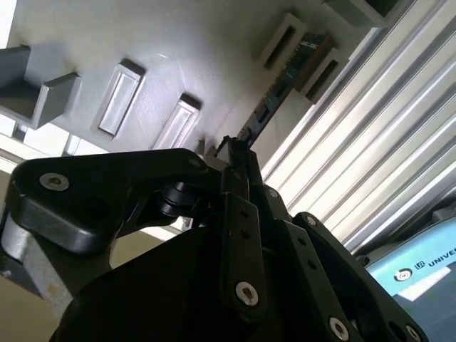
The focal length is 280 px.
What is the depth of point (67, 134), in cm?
23.0
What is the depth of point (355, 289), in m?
0.089
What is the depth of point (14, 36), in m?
0.191
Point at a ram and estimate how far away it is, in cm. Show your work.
Position in the image: (285, 81)
Endpoints: (242, 139), (318, 34)
Size in the image = √((318 − 242)² + (139 − 34)²) = 130 px
True size ≈ 6.7 cm
Depth = focal length × true size ÷ size in the image = 280 × 6.7 ÷ 130 = 14.4 cm
